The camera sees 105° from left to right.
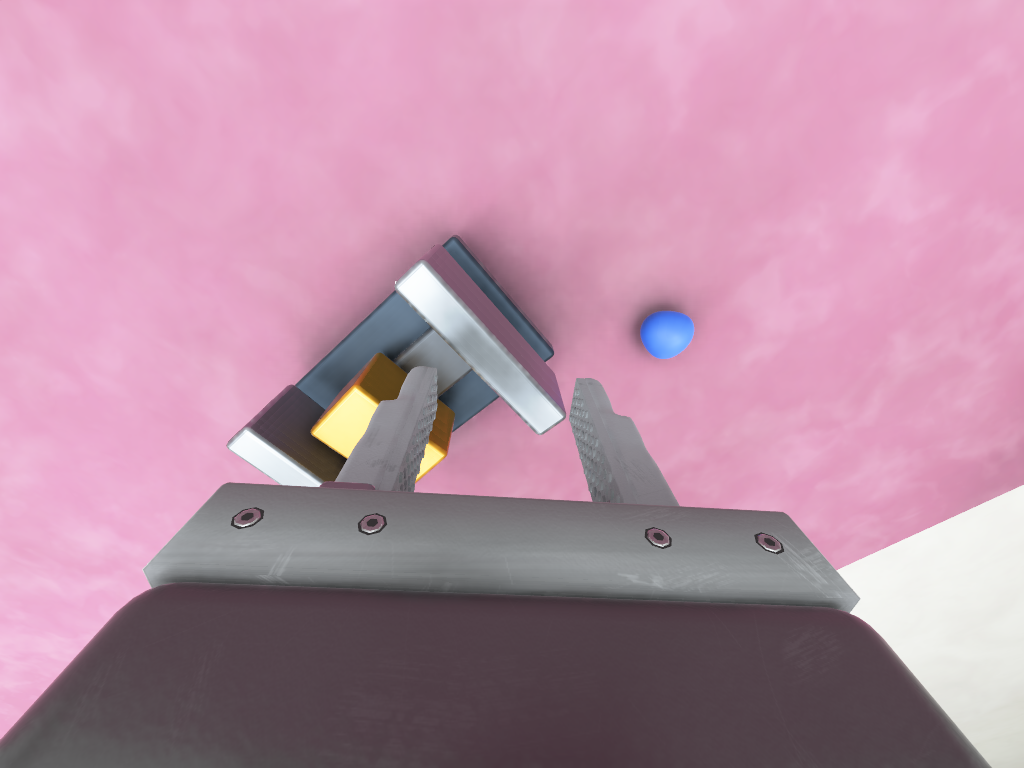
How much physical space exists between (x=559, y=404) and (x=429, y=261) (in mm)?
84

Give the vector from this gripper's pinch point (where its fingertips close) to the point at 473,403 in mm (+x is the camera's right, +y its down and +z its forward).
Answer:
(-22, 8, 88)

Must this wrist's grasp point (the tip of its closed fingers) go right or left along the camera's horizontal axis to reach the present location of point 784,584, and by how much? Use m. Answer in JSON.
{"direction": "right", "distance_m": 0.047}

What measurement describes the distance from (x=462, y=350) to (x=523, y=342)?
0.047 m

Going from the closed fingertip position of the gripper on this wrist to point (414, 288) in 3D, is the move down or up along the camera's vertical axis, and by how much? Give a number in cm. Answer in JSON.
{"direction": "up", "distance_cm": 4.1}

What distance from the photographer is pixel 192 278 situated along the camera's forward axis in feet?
0.768

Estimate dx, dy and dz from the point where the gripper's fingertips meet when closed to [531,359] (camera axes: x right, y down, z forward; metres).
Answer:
(0.012, -0.016, 0.031)

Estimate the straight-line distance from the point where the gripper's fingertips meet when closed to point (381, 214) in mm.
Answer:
135

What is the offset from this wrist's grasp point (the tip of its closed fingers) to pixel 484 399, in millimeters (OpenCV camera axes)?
(-15, 6, 87)

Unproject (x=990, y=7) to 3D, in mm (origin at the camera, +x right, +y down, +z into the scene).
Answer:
(227, -179, 187)

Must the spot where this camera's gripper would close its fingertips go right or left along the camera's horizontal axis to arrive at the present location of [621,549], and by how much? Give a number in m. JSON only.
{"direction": "right", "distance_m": 0.022}

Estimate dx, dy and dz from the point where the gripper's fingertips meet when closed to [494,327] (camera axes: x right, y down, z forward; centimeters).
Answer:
(-0.5, -2.9, 0.9)

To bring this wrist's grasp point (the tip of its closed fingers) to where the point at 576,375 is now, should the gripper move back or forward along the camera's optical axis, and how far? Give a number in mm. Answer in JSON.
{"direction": "forward", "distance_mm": 106}

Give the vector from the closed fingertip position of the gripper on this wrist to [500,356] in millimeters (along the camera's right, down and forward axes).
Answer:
(-2, -16, 4)

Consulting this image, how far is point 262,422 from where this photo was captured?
190 mm

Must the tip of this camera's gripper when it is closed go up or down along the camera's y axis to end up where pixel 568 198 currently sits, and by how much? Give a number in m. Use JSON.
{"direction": "up", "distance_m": 0.108}

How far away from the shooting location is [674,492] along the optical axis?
12.57 inches

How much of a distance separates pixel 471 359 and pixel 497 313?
39 millimetres

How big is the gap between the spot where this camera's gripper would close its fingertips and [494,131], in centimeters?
14.1

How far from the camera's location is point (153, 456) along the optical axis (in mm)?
291
